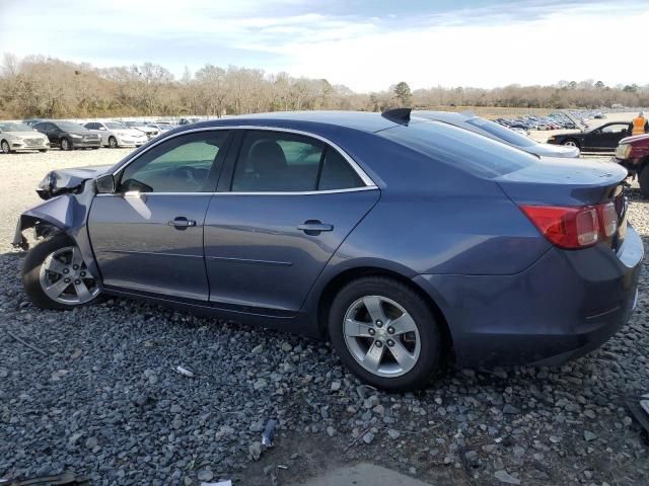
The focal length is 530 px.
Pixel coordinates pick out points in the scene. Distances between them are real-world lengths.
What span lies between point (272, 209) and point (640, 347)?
2656 millimetres

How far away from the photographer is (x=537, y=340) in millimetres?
2727

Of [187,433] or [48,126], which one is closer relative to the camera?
[187,433]

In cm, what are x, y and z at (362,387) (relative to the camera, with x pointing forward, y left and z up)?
(324, -23, -88)

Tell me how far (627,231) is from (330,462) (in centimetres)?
223

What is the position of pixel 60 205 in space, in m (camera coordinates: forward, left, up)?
(4.51, 2.23, 0.32)

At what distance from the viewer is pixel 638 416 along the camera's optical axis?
112 inches

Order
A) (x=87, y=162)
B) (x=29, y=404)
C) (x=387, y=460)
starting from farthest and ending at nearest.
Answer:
(x=87, y=162)
(x=29, y=404)
(x=387, y=460)

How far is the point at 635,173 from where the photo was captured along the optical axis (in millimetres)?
10531

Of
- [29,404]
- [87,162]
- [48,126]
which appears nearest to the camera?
[29,404]

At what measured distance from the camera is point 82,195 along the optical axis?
440 cm

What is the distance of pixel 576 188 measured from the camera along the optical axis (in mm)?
2701

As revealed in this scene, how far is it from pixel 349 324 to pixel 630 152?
31.1ft

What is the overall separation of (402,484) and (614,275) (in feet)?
4.94

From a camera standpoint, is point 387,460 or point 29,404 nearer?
point 387,460

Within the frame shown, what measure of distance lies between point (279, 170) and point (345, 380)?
1408 mm

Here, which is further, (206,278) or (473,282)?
(206,278)

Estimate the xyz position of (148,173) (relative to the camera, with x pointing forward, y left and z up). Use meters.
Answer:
(4.05, 1.33, 0.53)

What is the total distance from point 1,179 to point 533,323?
16.5m

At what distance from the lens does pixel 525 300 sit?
2693mm

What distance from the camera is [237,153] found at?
3652 millimetres

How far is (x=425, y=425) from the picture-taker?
2.88 metres

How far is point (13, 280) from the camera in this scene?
214 inches
